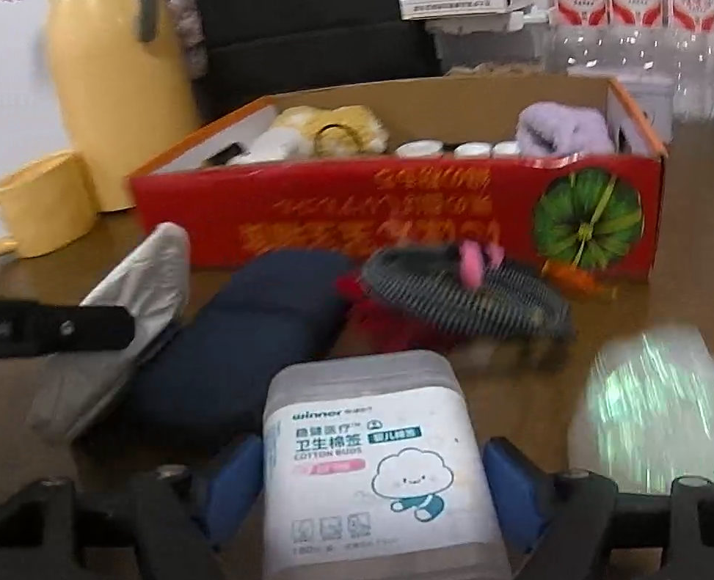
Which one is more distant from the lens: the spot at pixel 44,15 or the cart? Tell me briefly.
I can't tell, because I don't see any cart.
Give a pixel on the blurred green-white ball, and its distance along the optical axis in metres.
665,419, 0.126m
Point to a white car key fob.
This image doesn't seem to have a white car key fob in it.
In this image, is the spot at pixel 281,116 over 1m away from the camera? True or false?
False.
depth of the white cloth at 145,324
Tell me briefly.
0.216m or so.
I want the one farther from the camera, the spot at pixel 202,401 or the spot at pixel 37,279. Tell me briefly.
I think the spot at pixel 37,279.
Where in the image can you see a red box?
408,221
